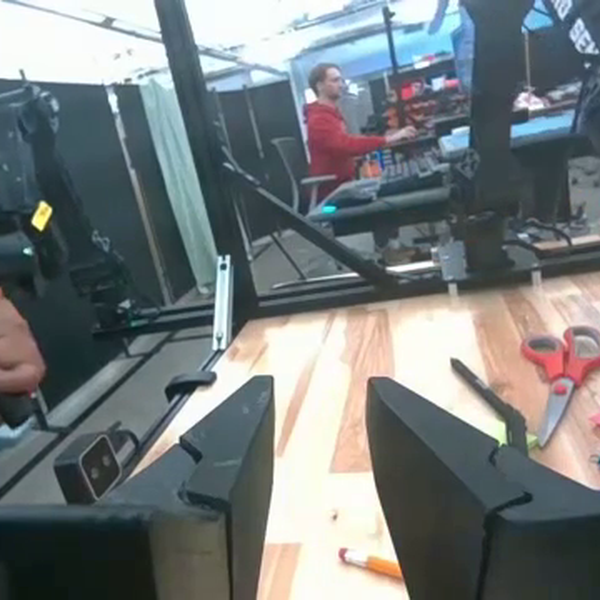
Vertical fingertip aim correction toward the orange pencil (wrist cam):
down
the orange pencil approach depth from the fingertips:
15.7 cm
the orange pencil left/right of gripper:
right
